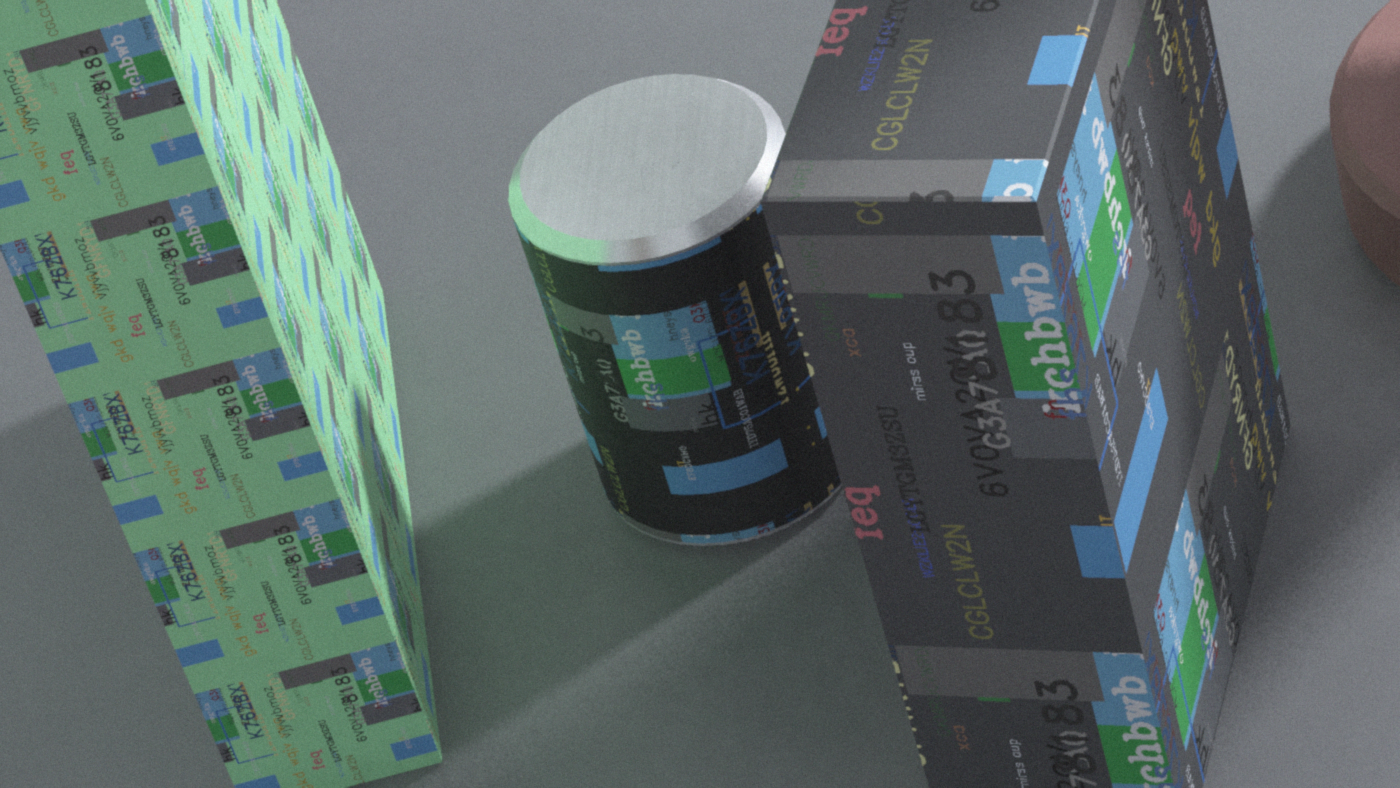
> Which object has the greater depth, the spot at [304, 330] or the spot at [368, 258]?
The spot at [368, 258].
> Which object has the greater depth, the can seen at [675, 307] or the spot at [1078, 356]?
The can seen at [675, 307].
> how far is it the can seen at [675, 307] to the spot at [866, 412]
142 millimetres.
> Depth to the spot at [1346, 577], please.
1162 millimetres.
> Give me the range from the camera to the spot at [866, 412].
1029 millimetres.
